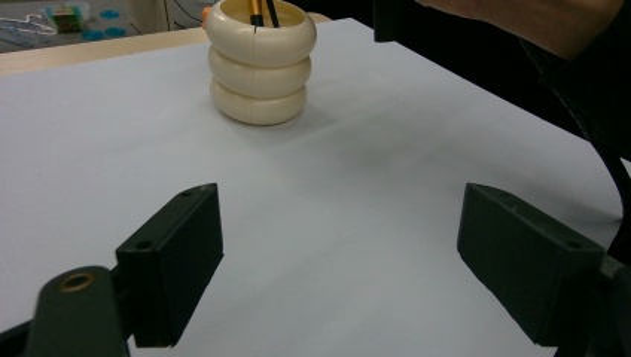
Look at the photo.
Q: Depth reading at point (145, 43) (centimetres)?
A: 47.4 centimetres
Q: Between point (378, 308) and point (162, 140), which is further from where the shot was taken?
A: Point (162, 140)
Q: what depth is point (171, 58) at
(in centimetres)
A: 41.0 centimetres
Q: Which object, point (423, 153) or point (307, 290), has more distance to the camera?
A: Point (423, 153)
